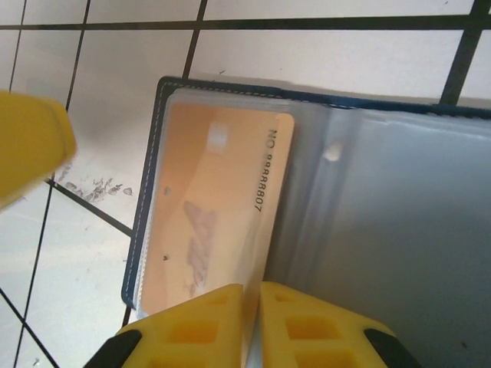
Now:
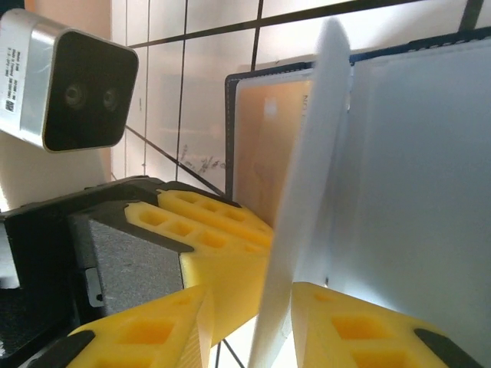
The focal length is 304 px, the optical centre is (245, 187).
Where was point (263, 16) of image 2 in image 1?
[206, 18]
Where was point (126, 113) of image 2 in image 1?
out of view
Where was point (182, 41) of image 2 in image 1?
[80, 32]
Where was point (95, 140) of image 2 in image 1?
out of view
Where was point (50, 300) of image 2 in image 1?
out of view
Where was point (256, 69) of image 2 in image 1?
[190, 78]
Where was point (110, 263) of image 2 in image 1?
out of view
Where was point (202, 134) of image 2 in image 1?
[97, 150]
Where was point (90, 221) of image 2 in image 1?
out of view
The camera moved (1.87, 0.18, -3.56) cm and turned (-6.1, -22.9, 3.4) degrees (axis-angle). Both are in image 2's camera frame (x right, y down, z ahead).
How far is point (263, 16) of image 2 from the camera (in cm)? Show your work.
Same point in image 1: (206, 18)
Lens distortion: small
Without the rotation = (206, 18) rotated by (6.1, 22.9, -3.4) degrees = (319, -33)
Disparity in x = 319 - 263 = 56 px
Pixels from centre = 319 - 245 = 74 px
Depth = (focal length * move right - pixels from centre * move ahead) / disparity = (304 * 1.87 - 74 * (-3.56)) / 56 = (568.48 - (-263.44)) / 56 = 831.92 / 56 = 14.9 cm
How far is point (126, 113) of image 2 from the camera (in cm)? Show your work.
Same point in image 1: out of view, so can't triangulate
Depth by eye ~ 12.8 cm
